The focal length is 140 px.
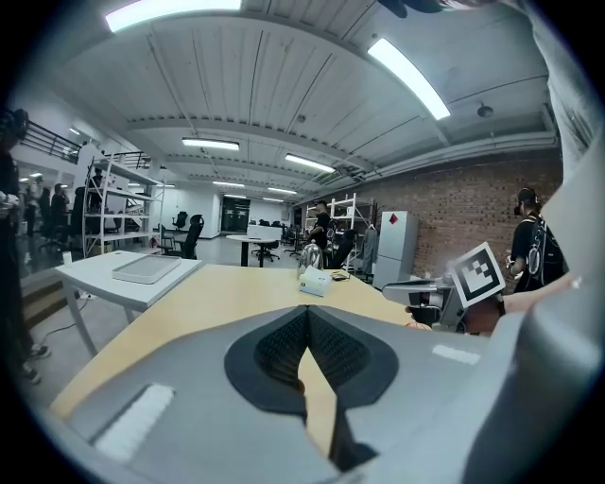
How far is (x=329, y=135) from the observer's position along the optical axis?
2.353 m

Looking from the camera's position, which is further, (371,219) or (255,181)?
(255,181)

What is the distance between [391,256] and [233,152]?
436.4 centimetres

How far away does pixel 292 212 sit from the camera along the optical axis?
5441 mm

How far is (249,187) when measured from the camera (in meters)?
4.704

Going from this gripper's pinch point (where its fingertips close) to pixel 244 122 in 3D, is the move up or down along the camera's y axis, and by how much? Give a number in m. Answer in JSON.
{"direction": "up", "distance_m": 2.129}

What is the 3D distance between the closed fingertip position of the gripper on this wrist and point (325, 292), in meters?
0.561

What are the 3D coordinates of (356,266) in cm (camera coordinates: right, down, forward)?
(130.6, 71.2, 344.1)

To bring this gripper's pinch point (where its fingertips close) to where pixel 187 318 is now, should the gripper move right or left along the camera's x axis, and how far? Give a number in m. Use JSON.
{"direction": "left", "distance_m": 0.367}

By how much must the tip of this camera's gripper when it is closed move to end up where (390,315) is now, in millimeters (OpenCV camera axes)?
(333, 255, 366)

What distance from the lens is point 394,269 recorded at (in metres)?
2.217

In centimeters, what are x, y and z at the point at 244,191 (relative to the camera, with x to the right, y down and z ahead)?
(-219.6, -168.8, 479.6)

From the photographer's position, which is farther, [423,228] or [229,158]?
[229,158]

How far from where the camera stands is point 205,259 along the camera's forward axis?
126.30 inches

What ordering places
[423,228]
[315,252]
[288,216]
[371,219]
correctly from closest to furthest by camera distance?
[315,252] → [423,228] → [371,219] → [288,216]

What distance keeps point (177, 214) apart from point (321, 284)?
6.240 meters

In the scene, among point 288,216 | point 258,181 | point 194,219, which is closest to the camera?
point 194,219

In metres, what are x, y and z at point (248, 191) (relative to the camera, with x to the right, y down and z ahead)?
(-2.062, -1.690, 4.829)

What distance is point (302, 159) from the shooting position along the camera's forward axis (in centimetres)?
275.3

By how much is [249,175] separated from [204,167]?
1518 mm

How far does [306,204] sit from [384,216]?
3.308 meters

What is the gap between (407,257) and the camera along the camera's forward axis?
87.85 inches

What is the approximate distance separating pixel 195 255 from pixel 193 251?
0.093 meters

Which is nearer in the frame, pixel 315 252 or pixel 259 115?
pixel 315 252

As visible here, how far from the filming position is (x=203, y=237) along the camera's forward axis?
4.797 meters

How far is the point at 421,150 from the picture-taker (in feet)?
6.916

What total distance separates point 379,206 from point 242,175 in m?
4.456
